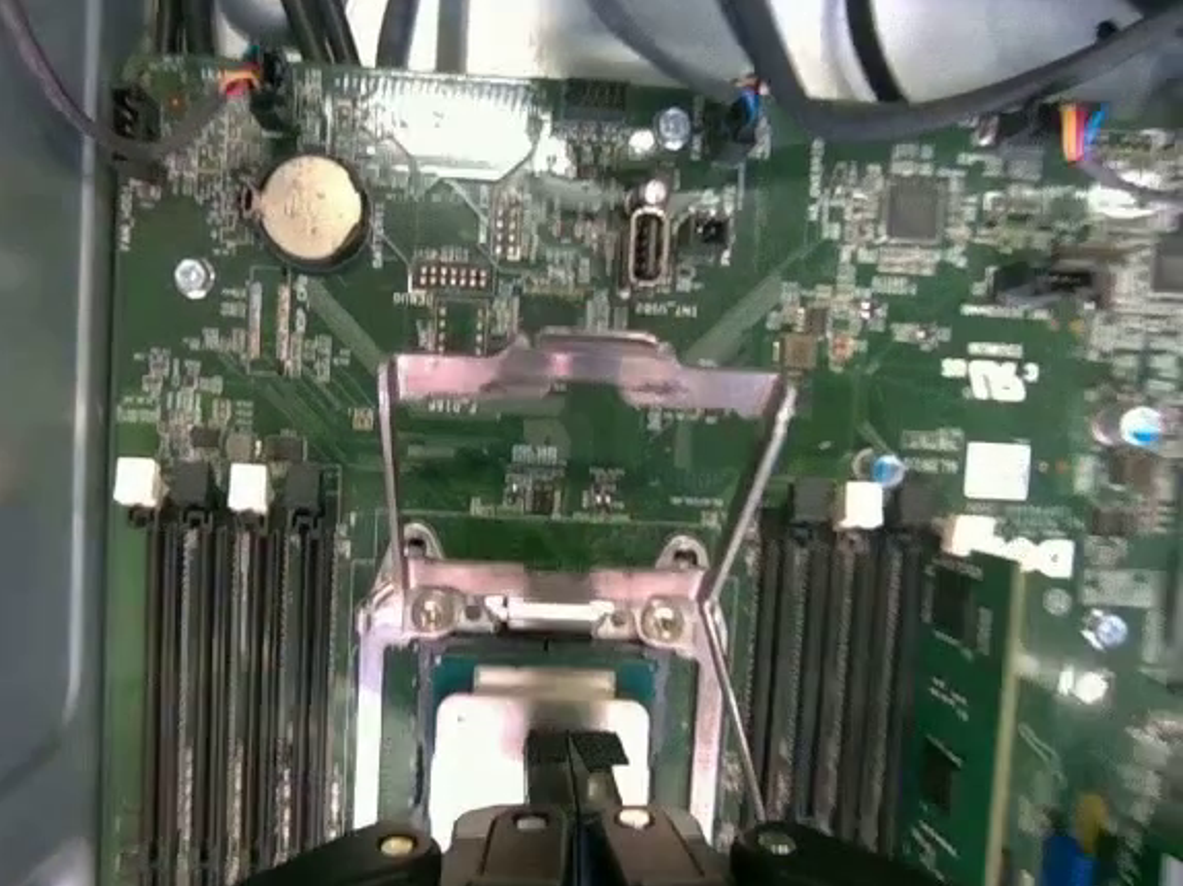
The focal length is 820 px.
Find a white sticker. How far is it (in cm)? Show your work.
Position in the image: (998, 470)
Endpoints: (965, 471), (1029, 471)
Span in pixels = 1029 - 965 = 64 px
Real span ≈ 1.4 cm
Depth = focal length · real span / span in pixels = 820 · 1.4 / 64 = 17.9 cm
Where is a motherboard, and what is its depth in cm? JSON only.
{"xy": [380, 481], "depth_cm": 17.1}
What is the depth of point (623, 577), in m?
0.17
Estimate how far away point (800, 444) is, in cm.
17.2
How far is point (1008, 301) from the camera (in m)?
0.17
